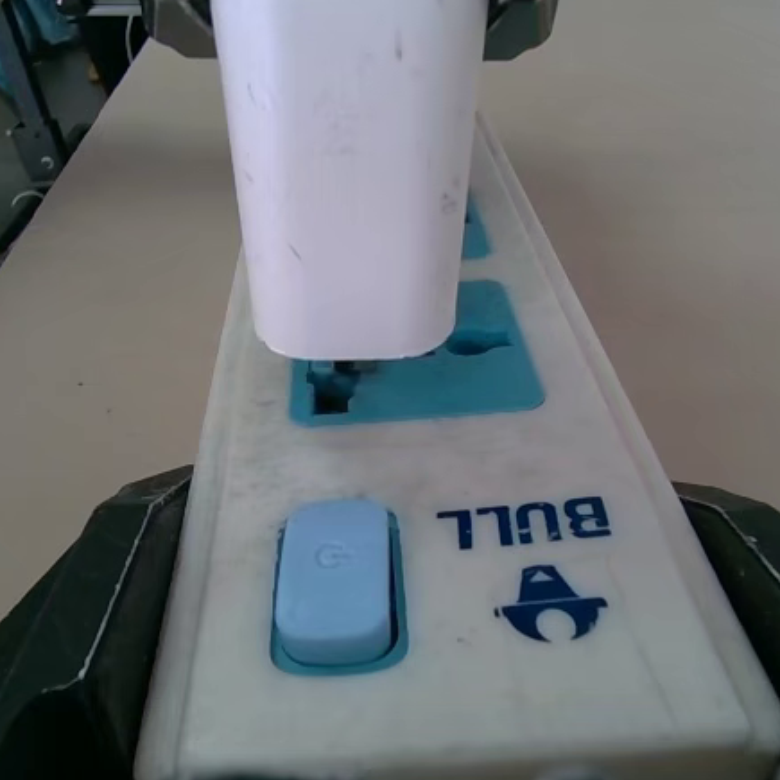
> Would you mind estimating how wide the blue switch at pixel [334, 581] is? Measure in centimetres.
Probably around 1.1 cm.
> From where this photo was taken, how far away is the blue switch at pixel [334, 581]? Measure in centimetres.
6.8 cm, roughly.
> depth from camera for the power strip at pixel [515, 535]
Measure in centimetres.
Looks like 7.5 cm.
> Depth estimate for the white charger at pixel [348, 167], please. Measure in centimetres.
Roughly 6.7 cm.
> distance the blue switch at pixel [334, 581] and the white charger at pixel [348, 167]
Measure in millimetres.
My estimate is 40 mm.
